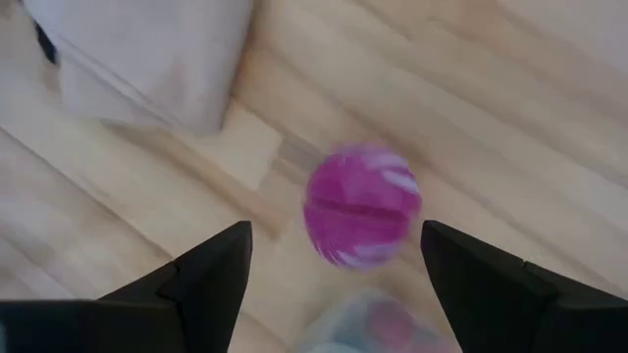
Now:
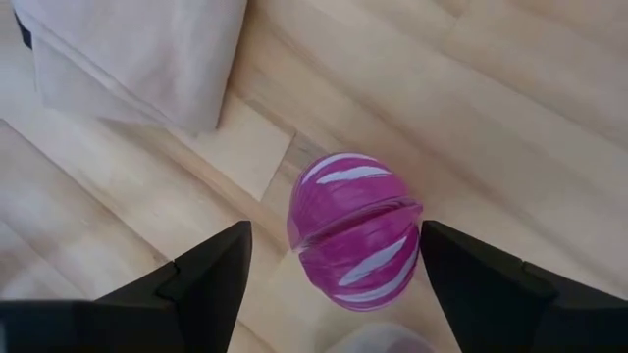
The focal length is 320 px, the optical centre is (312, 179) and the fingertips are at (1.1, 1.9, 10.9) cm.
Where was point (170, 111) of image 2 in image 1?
[181, 114]
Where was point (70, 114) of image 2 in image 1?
[75, 122]
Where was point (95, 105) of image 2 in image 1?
[112, 110]
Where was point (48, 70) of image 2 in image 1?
[72, 81]
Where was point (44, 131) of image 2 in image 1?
[47, 139]
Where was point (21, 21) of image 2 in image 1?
[49, 39]
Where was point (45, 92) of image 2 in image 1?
[67, 102]
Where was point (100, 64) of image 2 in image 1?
[121, 74]
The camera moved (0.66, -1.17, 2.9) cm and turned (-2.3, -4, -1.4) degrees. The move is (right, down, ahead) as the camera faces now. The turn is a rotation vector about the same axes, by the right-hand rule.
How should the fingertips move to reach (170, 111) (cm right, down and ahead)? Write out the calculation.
In image 1: (181, 114)
Lens distortion: small
With the camera's turn undone = (181, 114) rotated by (2.3, 4, 1.4) degrees = (207, 99)
Shift in x = 207 - 170 = 37 px
Pixels from centre = 207 - 312 = -105 px
Depth = (focal length × move right - pixels from centre × move ahead) / shift = (320 × 0.66 - (-105) × 2.9) / 37 = (211.2 - (-304.5)) / 37 = 515.7 / 37 = 13.9 cm
Right of the camera = (x - centre x) × depth / focal length = (170 - 312) × 13.9 / 320 = -6.2 cm
Down from the camera = (y - centre y) × depth / focal length = (111 - 179) × 13.9 / 320 = -3.0 cm
Offset = (right, down, depth) - fingertips = (-6.2, -3.0, 13.9) - (1.1, 1.9, 10.9) = (-7.3, -4.9, 3.0) cm
If I closed now, would that point be between the fingertips? no
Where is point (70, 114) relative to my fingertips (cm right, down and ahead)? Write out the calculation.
In image 1: (75, 122)
Lens distortion: small
With the camera's turn undone = (75, 122) rotated by (2.3, 4, 1.4) degrees = (108, 106)
Shift in x = 108 - 70 = 38 px
Pixels from centre = 108 - 312 = -204 px
Depth = (focal length × move right - pixels from centre × move ahead) / shift = (320 × 0.66 - (-204) × 2.9) / 38 = (211.2 - (-591.6)) / 38 = 802.8 / 38 = 21.1 cm
Right of the camera ≈ -16.2 cm
Down from the camera ≈ -4.4 cm
Offset = (right, down, depth) - fingertips = (-16.2, -4.4, 21.1) - (1.1, 1.9, 10.9) = (-17.3, -6.3, 10.2) cm
If I closed now, would that point be between the fingertips? no
